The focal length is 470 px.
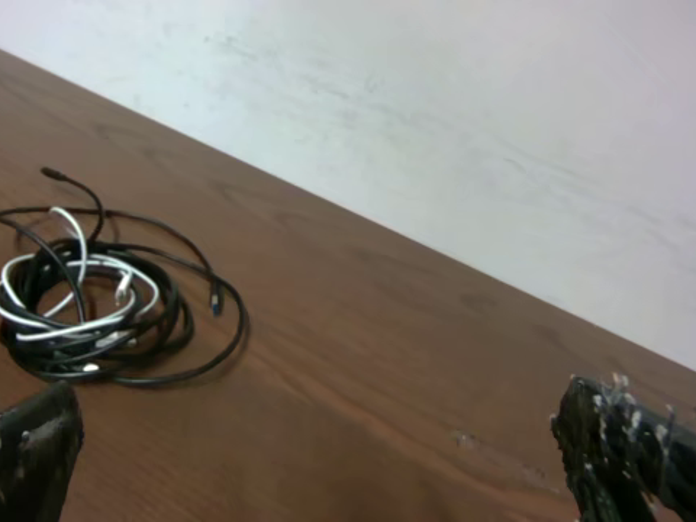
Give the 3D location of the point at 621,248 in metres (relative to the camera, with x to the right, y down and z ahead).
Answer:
(0.312, -0.014, 0.561)

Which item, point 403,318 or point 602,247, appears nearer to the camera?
point 403,318

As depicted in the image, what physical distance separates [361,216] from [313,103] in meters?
0.161

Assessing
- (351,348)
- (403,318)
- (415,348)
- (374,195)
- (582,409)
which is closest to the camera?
(582,409)

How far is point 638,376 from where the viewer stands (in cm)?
52.6

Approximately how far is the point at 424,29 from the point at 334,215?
0.791ft

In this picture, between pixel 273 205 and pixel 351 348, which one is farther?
pixel 273 205

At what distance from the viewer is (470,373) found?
42.7 centimetres

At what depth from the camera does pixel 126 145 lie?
0.591 meters

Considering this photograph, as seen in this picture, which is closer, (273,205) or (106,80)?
(273,205)

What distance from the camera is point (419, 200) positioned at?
2.008 feet

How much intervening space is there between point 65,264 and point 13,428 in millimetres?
319

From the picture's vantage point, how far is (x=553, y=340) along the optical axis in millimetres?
530

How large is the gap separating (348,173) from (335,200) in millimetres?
44

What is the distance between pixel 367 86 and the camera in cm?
58.1

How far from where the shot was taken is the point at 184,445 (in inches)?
10.71

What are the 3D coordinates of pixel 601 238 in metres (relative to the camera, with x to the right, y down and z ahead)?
(0.291, -0.026, 0.562)

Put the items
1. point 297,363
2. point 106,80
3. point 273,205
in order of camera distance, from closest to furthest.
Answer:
point 297,363 → point 273,205 → point 106,80

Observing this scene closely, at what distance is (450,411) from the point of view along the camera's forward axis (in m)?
0.377

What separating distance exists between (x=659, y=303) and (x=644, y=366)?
77mm

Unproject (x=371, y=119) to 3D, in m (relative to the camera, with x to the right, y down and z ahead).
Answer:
(0.029, -0.178, 0.594)

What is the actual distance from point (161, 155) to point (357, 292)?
0.327 metres

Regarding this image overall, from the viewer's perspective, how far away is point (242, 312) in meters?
0.384
